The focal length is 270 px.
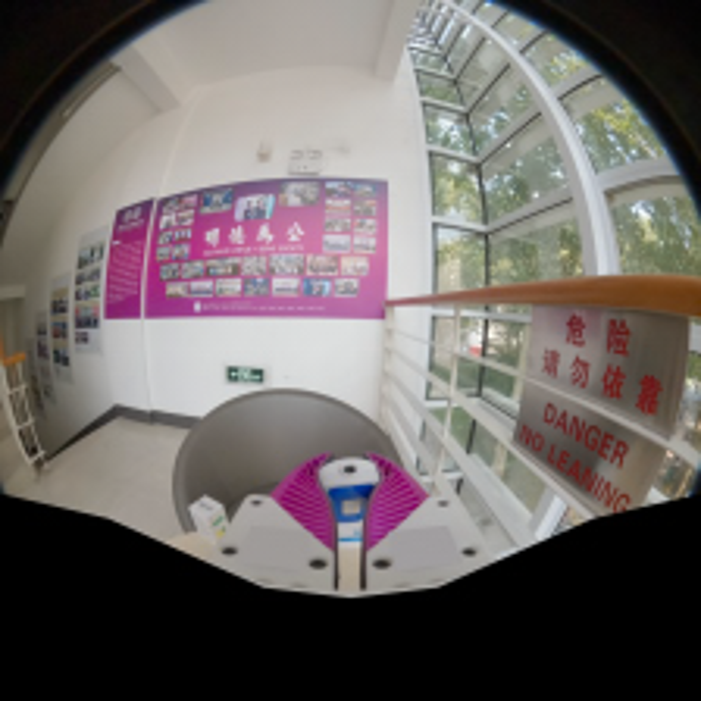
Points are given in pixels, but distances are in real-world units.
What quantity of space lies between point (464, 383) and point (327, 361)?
1.383 metres

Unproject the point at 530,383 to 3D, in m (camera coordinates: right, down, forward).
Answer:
(0.369, 0.070, 0.472)

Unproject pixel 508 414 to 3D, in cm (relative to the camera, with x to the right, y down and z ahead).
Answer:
(129.7, 53.6, 194.2)

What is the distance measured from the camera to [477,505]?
69.89 inches

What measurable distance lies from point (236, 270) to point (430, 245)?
1.583 m

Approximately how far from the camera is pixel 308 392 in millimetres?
1065

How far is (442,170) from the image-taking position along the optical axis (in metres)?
2.046

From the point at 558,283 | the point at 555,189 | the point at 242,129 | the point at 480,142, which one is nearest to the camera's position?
the point at 558,283

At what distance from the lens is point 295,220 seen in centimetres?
196.2

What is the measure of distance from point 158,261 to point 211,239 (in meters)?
0.591

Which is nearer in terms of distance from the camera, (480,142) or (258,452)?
(258,452)

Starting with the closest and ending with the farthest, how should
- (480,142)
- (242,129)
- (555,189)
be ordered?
(555,189) < (242,129) < (480,142)

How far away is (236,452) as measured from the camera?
904mm

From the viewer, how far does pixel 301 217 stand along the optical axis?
1.962 meters

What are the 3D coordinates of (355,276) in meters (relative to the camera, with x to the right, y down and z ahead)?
(0.033, -0.563, 2.080)

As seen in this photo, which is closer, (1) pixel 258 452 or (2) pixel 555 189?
(1) pixel 258 452

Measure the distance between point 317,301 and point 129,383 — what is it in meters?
2.122

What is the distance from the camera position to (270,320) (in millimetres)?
2110

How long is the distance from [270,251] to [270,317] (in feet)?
1.721

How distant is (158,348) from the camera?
2.081m

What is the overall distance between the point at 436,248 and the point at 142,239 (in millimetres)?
2751

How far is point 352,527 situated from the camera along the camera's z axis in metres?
0.387

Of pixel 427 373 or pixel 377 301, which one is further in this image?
pixel 377 301
